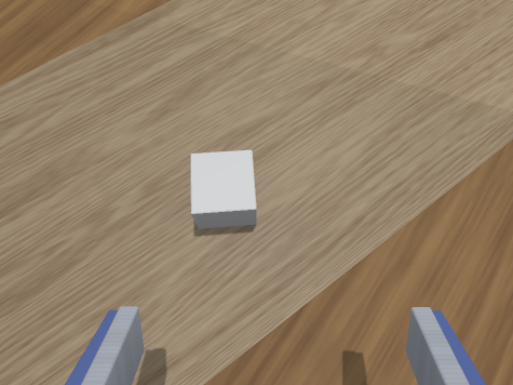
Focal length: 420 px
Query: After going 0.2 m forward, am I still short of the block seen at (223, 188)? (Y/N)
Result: N
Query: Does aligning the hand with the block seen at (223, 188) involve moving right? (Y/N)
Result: N
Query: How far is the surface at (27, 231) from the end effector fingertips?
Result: ~15.6 cm
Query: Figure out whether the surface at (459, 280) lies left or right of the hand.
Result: right
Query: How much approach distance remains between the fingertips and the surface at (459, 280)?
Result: ~8.1 cm
